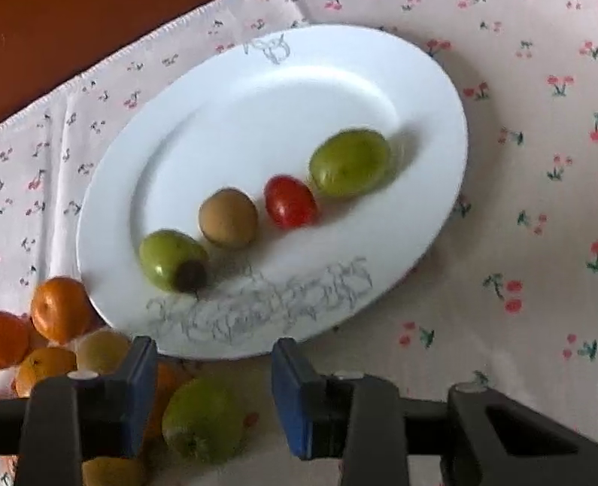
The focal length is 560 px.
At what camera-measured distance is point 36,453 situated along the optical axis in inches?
2.60

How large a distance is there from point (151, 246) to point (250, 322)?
5.6 centimetres

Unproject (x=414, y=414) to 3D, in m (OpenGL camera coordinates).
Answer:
(0.020, -0.029, -0.090)

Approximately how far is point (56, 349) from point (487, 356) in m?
0.180

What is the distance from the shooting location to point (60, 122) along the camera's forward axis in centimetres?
38.4

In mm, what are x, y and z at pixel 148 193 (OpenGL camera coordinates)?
(-81, 27, -294)

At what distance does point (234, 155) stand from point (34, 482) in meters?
0.241

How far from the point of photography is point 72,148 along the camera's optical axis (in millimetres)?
355

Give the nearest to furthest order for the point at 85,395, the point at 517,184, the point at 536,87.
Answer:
the point at 85,395, the point at 517,184, the point at 536,87

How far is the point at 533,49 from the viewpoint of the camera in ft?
0.861

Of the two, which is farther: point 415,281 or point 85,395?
point 415,281

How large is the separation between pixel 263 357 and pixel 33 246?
18.1 centimetres

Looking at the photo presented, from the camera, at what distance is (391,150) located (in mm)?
250

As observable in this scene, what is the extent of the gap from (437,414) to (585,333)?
4.52 inches

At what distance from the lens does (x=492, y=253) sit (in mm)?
210

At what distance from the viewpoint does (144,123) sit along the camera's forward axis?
1.051 ft

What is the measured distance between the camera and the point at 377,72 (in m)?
0.277

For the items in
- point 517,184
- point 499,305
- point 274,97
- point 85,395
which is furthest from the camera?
point 274,97

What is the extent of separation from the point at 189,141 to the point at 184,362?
0.441ft

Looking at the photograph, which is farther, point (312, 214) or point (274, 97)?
point (274, 97)

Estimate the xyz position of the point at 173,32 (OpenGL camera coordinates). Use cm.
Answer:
(-9.1, 15.8, -39.1)

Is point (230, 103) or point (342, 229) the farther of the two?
point (230, 103)

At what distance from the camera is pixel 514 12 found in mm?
282
